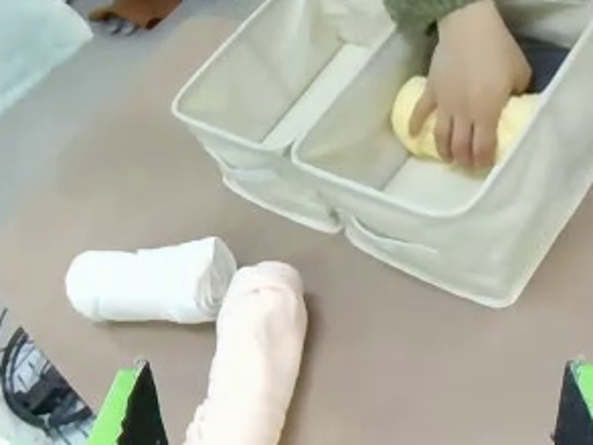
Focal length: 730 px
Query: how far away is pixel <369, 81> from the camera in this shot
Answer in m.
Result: Around 0.750m.
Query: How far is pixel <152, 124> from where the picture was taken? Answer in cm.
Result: Depth: 112.8cm.
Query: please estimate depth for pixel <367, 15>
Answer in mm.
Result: I'd say 915mm.
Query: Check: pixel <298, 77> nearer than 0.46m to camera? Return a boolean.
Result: False
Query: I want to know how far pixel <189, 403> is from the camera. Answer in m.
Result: It's roughly 0.763m from the lens.
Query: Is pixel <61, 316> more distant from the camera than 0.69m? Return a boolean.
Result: True
